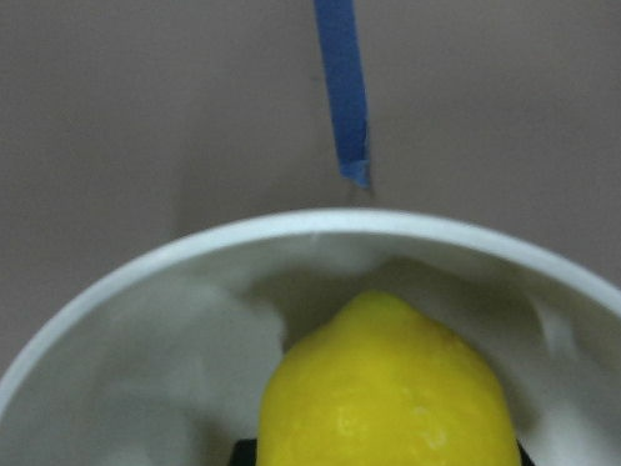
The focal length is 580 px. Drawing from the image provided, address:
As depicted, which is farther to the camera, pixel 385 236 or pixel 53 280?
pixel 53 280

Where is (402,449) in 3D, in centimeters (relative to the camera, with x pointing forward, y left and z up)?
(11.0, -1.8, -4.2)

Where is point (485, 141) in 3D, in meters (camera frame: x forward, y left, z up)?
(0.155, -0.047, 0.024)

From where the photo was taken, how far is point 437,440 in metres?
0.11

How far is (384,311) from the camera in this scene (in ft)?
0.44

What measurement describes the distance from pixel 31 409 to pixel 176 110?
86 mm

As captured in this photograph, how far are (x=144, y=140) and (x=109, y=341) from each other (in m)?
0.06

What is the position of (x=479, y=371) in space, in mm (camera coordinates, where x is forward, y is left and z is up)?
(127, -38, -31)

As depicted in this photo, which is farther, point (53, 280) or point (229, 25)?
point (53, 280)

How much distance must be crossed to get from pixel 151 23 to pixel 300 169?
0.06 metres

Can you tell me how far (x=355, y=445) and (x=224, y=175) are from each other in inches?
3.38

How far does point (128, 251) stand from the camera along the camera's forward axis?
17.4 centimetres

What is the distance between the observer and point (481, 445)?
11.3 centimetres

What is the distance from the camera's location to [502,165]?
156 mm

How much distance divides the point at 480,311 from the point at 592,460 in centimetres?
5.8

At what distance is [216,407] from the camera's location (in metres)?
0.18

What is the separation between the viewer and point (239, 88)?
0.16m

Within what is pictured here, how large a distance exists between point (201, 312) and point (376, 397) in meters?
0.07

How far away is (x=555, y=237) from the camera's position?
6.23 inches

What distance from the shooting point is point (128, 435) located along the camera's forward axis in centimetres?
16.5
